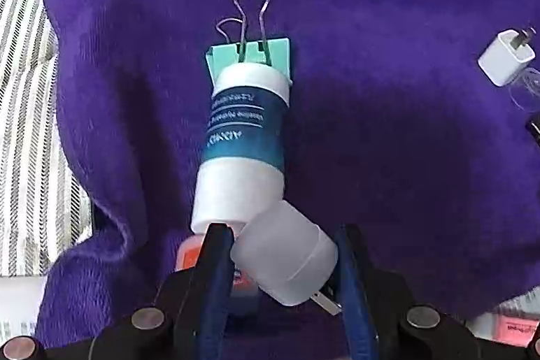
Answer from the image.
Question: Starting from the centre of the picture, which direction leads toward the purple towel @ (x=400, y=138), right or left?
A: right
B: left
Answer: A

Question: Once the photo is flipped left to right, which side of the frame holds the purple towel @ (x=400, y=138), left or right?
A: right
B: left
Answer: B

